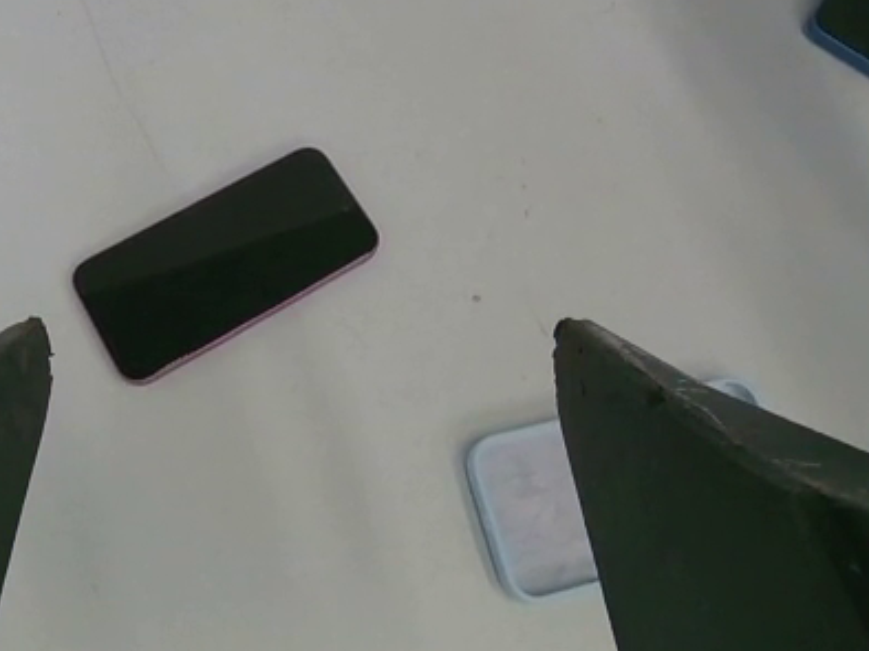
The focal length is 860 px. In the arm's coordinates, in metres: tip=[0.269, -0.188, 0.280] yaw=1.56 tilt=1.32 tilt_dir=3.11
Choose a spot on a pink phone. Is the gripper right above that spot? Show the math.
Pink phone: pixel (223, 263)
Spot straight below the gripper: (268, 524)
Error right in the picture ≈ -0.025 m
Error up in the picture ≈ 0.125 m
Picture right, in the arm's axes = (cos(yaw), sin(yaw)) = (cos(1.56), sin(1.56)) = (0.011, 1.000)
Picture up, in the arm's axes = (-sin(yaw), cos(yaw)) = (-1.000, 0.011)
Move = error right × picture right + error up × picture up = -0.025 × (0.011, 1.000) + 0.125 × (-1.000, 0.011) = (-0.125, -0.024) m
New position = tip + move = (0.269, -0.188) + (-0.125, -0.024) = (0.144, -0.212) m
Distance to move = √((-0.125)² + (-0.024)²) = 0.127 m
Lined up (within 0.02 m)? 0.127 ≥ 0.02, so no
